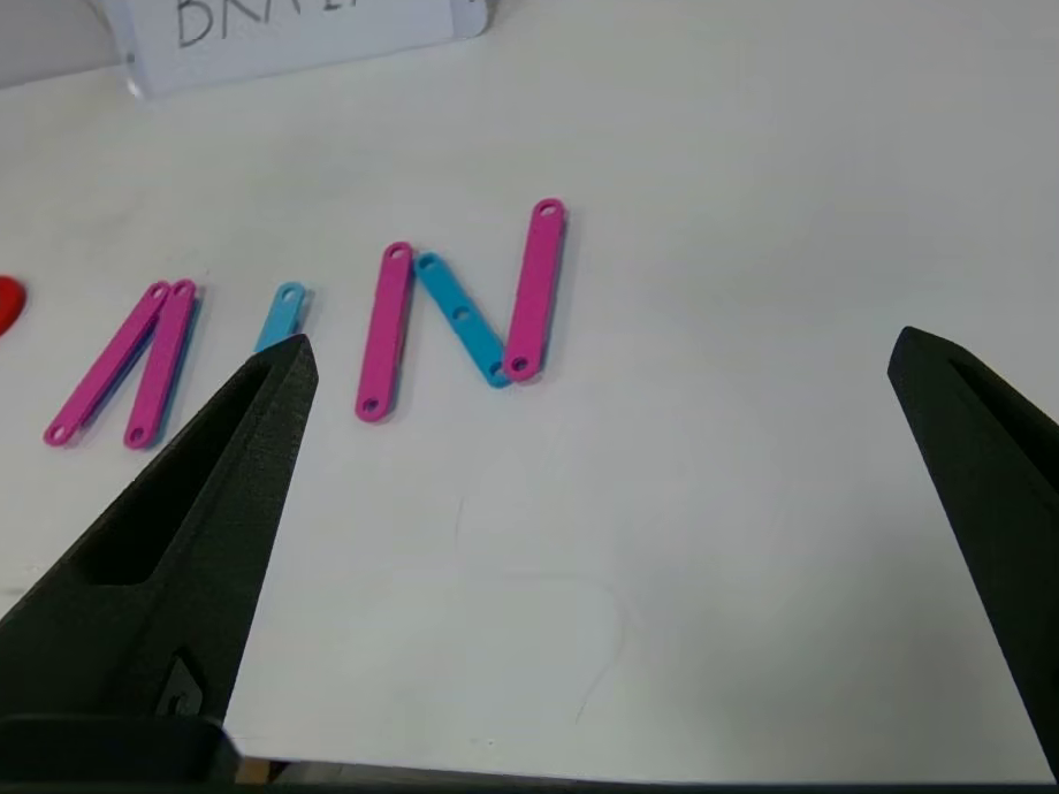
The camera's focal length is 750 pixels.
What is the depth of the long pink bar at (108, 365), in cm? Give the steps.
Actual size ≈ 12.8 cm
Opposite edges: (52, 446), (165, 283)
Size in the image = √((165 − 52)² + (446 − 283)²) = 198 px
Depth = focal length × actual size ÷ size in the image = 750 × 12.8 ÷ 198 = 48.5 cm
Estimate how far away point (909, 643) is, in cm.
29.1
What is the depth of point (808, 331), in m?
0.376
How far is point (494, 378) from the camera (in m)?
0.405
